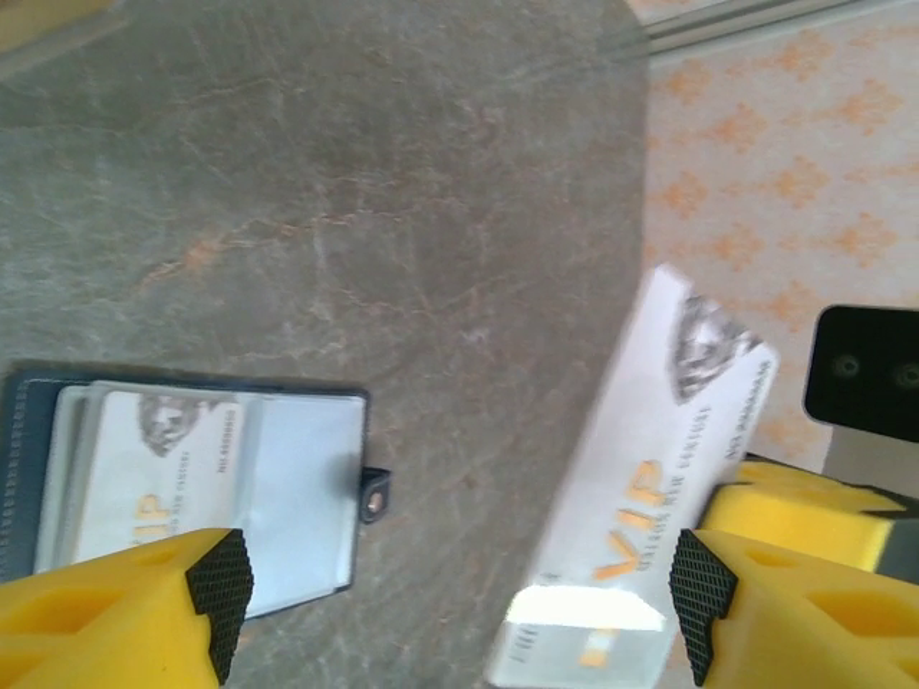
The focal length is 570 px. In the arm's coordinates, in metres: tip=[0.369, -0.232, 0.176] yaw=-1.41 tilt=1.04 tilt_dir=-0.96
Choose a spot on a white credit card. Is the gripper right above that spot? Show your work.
White credit card: pixel (164, 448)
Where the gripper would land: (62, 444)
Offset right in the image ≈ 0.032 m
Offset up in the image ≈ -0.008 m
Image right, in the arm's axes = (cos(yaw), sin(yaw)) = (cos(-1.41), sin(-1.41)) = (0.160, -0.987)
Image up, in the arm's axes = (-sin(yaw), cos(yaw)) = (0.987, 0.160)
Move = offset right × image right + offset up × image up = 0.032 × (0.160, -0.987) + (-0.008) × (0.987, 0.160) = (-0.003, -0.033) m
New position = tip + move = (0.369, -0.232) + (-0.003, -0.033) = (0.366, -0.265) m
Length of the move = √((-0.003)² + (-0.033)²) = 0.033 m
Lined up (within 0.02 m)? 0.033 ≥ 0.02, so no
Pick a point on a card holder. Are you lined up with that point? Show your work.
Card holder: pixel (305, 491)
Where the gripper would land: (62, 444)
Offset right in the image ≈ 0.098 m
Offset up in the image ≈ -0.042 m
Image right, in the arm's axes = (cos(yaw), sin(yaw)) = (cos(-1.41), sin(-1.41)) = (0.160, -0.987)
Image up, in the arm's axes = (-sin(yaw), cos(yaw)) = (0.987, 0.160)
Move = offset right × image right + offset up × image up = 0.098 × (0.160, -0.987) + (-0.042) × (0.987, 0.160) = (-0.026, -0.103) m
New position = tip + move = (0.369, -0.232) + (-0.026, -0.103) = (0.343, -0.335) m
Length of the move = √((-0.026)² + (-0.103)²) = 0.106 m
Lined up (within 0.02 m)? 0.106 ≥ 0.02, so no
